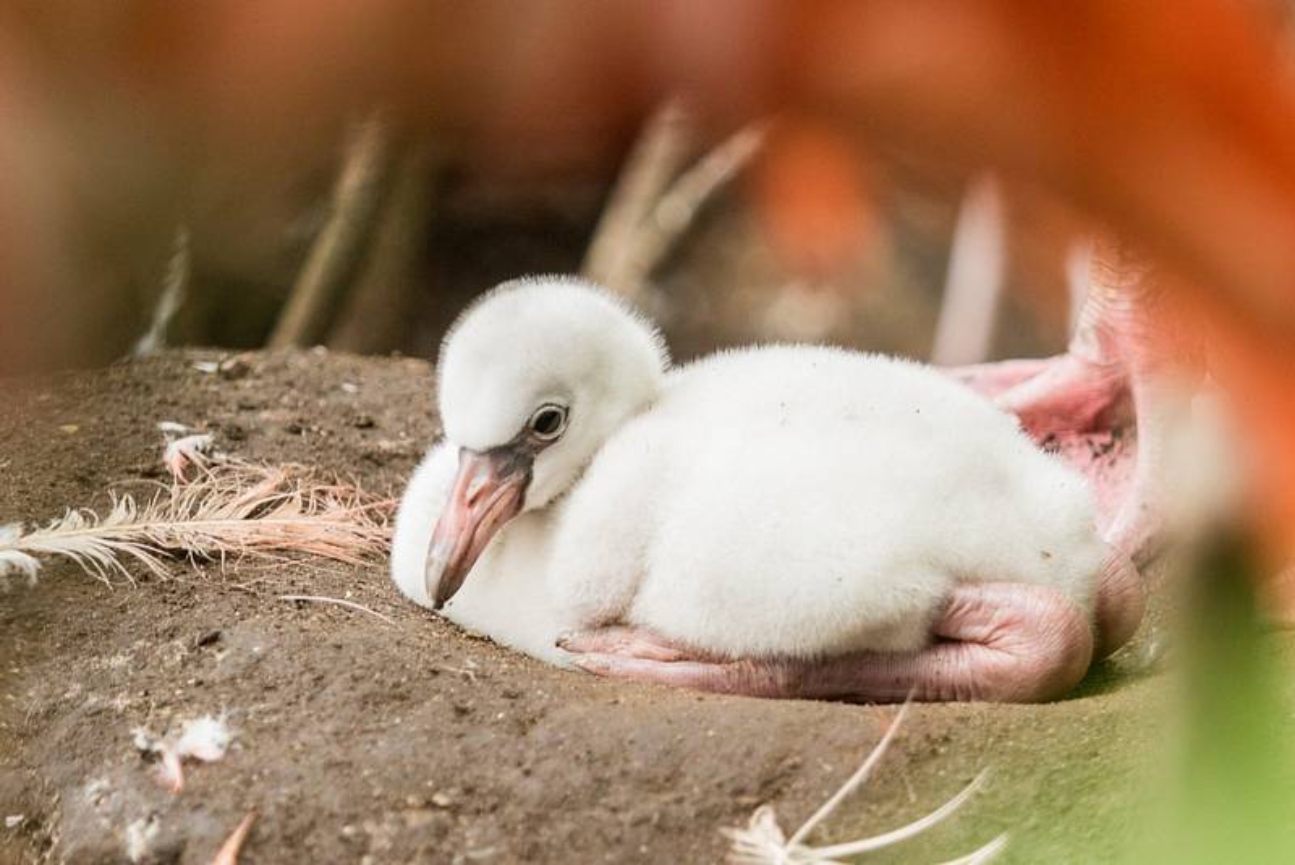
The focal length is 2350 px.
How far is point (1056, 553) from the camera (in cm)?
57.8
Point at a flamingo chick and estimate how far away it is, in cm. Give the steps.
Position in the image: (748, 512)
Edges: (431, 454), (1124, 583)
Apparent size = sqrt((1124 - 431)**2 + (583 - 454)**2) = 705 px
Physical size ~ 17.3 cm
Depth = focal length * physical size / apparent size = 2350 * 17.3 / 705 = 57.7 cm
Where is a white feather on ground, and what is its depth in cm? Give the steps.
Position in the image: (186, 745)
Edges: (141, 750), (230, 731)
Apparent size = sqrt((230 - 141)**2 + (750 - 731)**2) = 91 px
Physical size ~ 2.0 cm
Depth = focal length * physical size / apparent size = 2350 * 2.0 / 91 = 51.6 cm
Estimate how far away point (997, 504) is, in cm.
56.8
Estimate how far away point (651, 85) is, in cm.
28.1
